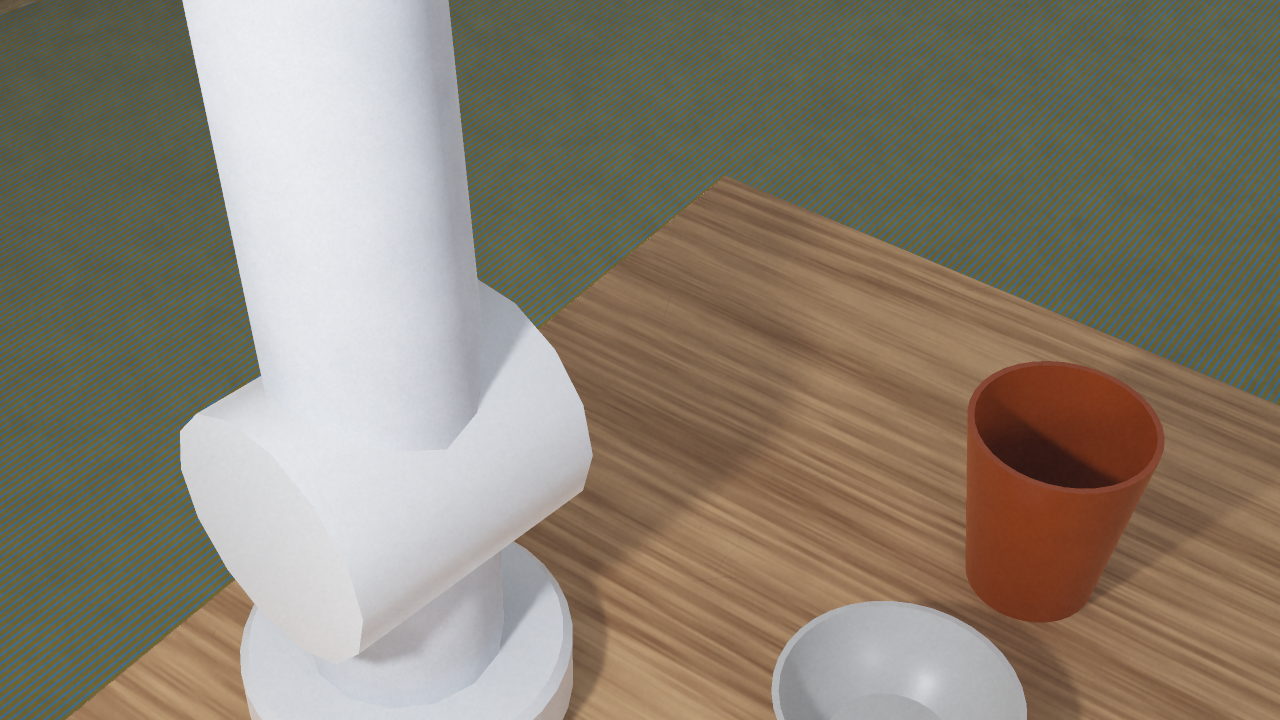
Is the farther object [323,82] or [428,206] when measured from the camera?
[428,206]

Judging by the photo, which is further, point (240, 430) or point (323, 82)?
point (240, 430)

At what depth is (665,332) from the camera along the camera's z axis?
0.94m

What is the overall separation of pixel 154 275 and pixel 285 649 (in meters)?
1.80

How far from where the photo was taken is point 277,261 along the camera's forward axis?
0.56 m

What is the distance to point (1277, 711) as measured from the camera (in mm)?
749

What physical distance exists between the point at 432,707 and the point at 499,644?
4.1 centimetres

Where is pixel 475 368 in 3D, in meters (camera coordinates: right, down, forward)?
(-0.060, 0.003, 0.621)

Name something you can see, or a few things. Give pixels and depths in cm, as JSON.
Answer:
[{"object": "cup", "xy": [1062, 443], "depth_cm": 79.5}]

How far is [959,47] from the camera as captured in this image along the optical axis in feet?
9.62

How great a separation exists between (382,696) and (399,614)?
8.2cm

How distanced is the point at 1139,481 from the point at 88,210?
2.10m

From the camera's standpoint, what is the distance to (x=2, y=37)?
2.90m

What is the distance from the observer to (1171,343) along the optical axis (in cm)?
234.3

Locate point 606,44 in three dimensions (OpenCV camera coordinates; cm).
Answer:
(-5.7, -53.8, 292.0)

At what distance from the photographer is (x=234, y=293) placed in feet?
7.84

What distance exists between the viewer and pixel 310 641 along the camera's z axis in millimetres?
651
